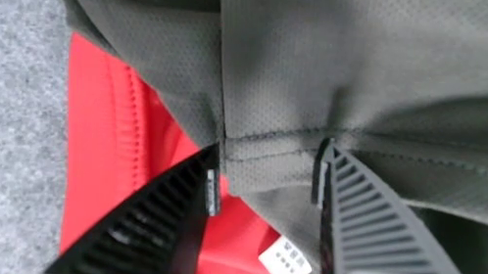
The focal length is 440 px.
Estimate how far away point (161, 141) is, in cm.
14.7
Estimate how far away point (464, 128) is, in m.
0.126
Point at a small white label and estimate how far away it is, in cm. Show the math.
Location: (286, 261)
Edge pixels: (271, 273), (300, 250)
Apparent size = √((300 − 271)² + (273 − 250)²) = 37 px
True size ≈ 1.3 cm
Depth = focal length × true size ÷ apparent size = 440 × 1.3 ÷ 37 = 15.5 cm
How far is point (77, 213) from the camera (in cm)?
15.3
